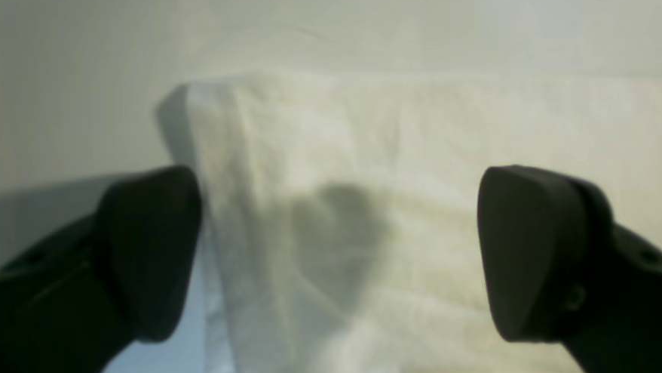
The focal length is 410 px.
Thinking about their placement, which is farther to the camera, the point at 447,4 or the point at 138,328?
the point at 447,4

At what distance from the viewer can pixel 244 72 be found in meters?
0.13

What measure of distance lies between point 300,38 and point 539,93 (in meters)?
0.10

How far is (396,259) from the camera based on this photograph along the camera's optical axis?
13.3 cm

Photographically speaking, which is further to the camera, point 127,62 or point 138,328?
point 127,62

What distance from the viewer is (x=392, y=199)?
135 millimetres

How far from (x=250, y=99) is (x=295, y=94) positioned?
0.56 inches

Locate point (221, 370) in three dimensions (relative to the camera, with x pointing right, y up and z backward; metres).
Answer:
(-0.030, -0.051, -0.112)

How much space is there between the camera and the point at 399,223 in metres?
0.14

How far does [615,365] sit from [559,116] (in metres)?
0.13

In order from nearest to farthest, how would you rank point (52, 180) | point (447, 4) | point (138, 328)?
point (138, 328) < point (52, 180) < point (447, 4)

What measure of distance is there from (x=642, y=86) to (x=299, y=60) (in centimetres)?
15.9

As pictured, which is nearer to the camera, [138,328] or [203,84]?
[138,328]

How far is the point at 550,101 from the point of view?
0.550 ft

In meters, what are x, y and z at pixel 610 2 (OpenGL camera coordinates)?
(0.126, 0.083, -0.185)

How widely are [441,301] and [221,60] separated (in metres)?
0.10

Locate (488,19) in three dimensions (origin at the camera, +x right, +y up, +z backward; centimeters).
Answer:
(6.2, 6.5, -16.3)

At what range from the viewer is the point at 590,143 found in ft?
0.56

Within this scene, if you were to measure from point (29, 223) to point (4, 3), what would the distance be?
6.0 centimetres

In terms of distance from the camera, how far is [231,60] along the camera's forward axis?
131mm

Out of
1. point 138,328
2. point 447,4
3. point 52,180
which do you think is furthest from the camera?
point 447,4

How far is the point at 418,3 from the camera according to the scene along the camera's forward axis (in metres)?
0.15

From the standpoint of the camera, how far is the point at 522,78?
6.47 inches
